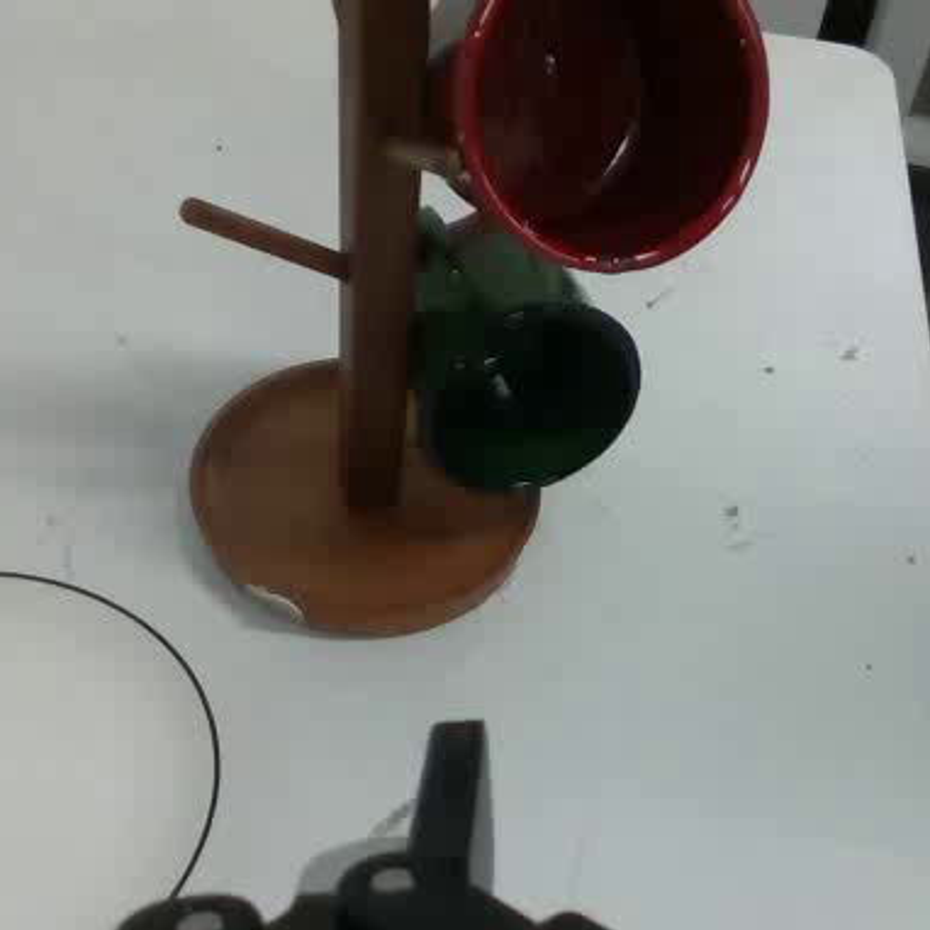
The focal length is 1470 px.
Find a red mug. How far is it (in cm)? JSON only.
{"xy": [602, 122], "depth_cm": 52.3}
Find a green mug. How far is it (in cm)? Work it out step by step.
Pixel: (527, 376)
Endpoints: (415, 349), (639, 363)
Apparent size = sqrt((639 - 415)**2 + (363 - 349)**2) = 224 px
Actual size ~ 8.6 cm
Distance from the camera = focal length * actual size / apparent size = 1470 * 8.6 / 224 = 56.4 cm
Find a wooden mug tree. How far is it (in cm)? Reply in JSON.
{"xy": [327, 512], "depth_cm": 62.2}
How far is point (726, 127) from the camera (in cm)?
47.0
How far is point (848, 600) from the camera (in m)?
0.65
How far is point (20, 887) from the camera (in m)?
0.51
